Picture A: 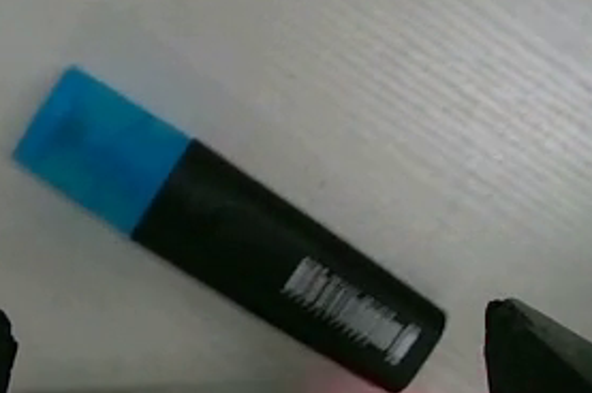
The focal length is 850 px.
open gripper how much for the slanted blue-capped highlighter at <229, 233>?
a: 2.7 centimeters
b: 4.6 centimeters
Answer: a
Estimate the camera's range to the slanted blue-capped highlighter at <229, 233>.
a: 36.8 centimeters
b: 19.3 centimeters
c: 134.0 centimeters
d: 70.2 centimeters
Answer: b
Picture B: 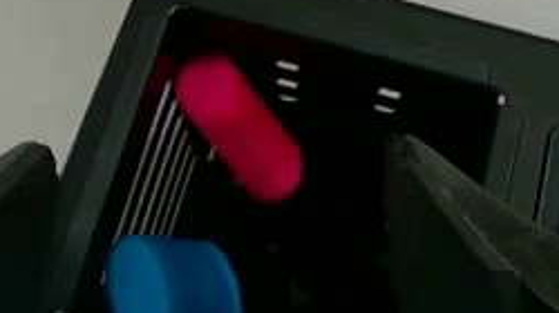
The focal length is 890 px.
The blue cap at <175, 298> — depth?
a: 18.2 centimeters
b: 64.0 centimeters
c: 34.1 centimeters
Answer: a
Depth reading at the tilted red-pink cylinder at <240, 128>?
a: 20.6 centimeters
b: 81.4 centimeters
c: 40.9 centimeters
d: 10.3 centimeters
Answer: a
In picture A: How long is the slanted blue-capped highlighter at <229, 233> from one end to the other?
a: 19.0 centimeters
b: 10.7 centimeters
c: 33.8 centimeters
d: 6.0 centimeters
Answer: b
